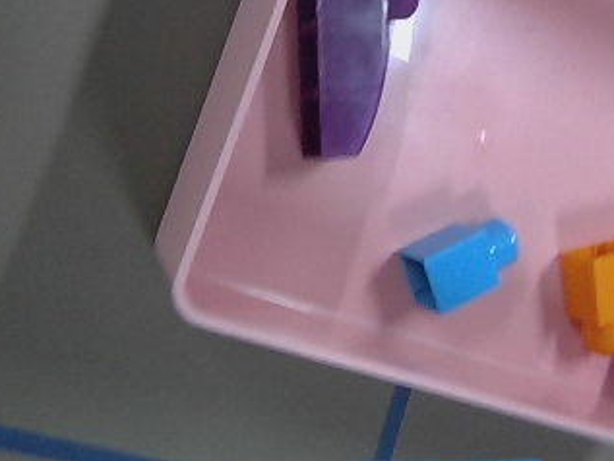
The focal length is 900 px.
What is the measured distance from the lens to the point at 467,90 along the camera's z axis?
49.1 centimetres

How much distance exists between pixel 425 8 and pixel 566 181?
134 mm

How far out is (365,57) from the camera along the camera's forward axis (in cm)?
43.3

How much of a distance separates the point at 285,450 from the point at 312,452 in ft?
0.049

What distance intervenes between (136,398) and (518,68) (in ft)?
0.881

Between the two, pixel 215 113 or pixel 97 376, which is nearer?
pixel 215 113

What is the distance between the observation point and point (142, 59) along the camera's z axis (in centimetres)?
43.1

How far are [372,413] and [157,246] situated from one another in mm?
150

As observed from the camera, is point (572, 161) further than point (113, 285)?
Yes

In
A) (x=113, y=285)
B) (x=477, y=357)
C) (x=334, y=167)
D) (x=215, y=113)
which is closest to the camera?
(x=215, y=113)

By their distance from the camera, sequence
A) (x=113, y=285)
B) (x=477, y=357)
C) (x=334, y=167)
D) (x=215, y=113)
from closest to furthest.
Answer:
(x=215, y=113)
(x=113, y=285)
(x=334, y=167)
(x=477, y=357)

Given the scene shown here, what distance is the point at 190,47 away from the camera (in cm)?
43.9

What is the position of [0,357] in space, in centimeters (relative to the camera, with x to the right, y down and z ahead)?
(-13.7, 5.6, 42.4)

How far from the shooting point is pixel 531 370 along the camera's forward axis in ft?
1.712

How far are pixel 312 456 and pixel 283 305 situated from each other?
82 mm

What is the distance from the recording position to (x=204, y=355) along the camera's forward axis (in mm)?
456

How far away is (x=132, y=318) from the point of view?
0.442 metres

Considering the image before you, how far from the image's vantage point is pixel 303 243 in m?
0.467

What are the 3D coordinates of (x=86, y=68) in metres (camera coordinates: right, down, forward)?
(-0.103, -0.076, 0.424)

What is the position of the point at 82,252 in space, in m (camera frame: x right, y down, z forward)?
(-0.104, 0.010, 0.431)

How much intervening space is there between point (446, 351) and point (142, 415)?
0.165 m

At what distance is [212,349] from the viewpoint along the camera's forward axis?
457 millimetres

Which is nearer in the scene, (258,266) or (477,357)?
(258,266)
